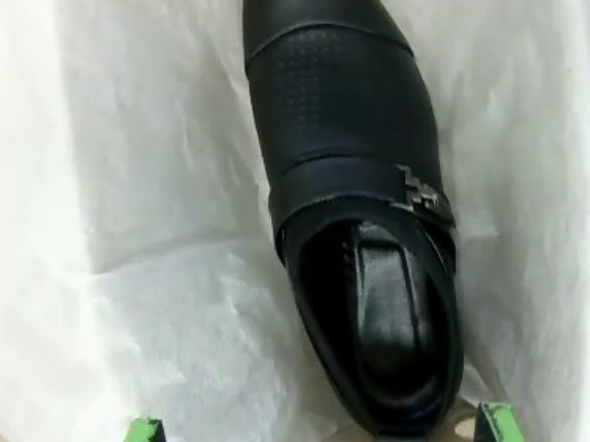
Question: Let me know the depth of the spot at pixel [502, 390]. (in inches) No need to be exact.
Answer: 11 in.

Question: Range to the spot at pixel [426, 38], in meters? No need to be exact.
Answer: 0.31 m.

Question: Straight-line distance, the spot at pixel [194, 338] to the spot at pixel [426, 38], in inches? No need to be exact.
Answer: 8 in.

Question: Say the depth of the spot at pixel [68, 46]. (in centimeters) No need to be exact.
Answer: 22 cm.

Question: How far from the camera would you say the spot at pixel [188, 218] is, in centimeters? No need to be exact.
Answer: 28 cm.

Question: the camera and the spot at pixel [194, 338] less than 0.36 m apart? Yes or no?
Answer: Yes.

